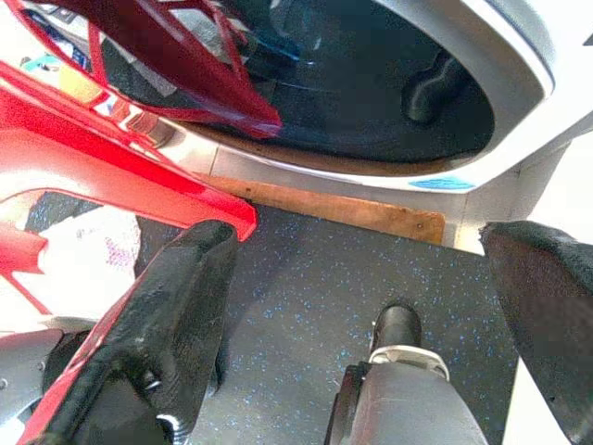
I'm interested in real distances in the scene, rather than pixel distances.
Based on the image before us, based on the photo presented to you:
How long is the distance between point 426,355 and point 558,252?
9.50 inches

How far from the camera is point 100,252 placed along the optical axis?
71.0 centimetres

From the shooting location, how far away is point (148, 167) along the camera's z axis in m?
0.43

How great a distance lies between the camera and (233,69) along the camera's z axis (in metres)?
0.53

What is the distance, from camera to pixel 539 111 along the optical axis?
220 millimetres

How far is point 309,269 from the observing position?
2.057 ft

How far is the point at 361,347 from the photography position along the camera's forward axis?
0.60m

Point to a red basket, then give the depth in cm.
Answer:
(120, 175), 38.4 cm

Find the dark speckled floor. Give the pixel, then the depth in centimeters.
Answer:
(307, 287), 62.3 centimeters

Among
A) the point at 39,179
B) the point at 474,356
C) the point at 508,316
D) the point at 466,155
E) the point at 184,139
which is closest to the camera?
the point at 508,316

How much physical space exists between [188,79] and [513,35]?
38.9 cm

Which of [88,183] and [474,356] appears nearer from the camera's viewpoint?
[88,183]

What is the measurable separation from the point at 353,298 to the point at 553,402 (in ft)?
1.77

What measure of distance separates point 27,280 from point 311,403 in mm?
565

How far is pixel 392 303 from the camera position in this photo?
0.60 m

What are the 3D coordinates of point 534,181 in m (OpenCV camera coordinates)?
(0.405, -0.064, 0.630)

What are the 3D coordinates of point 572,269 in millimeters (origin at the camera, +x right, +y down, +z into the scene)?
(51, 9, 69)

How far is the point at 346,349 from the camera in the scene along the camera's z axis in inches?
23.59

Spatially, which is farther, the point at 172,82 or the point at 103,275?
the point at 103,275
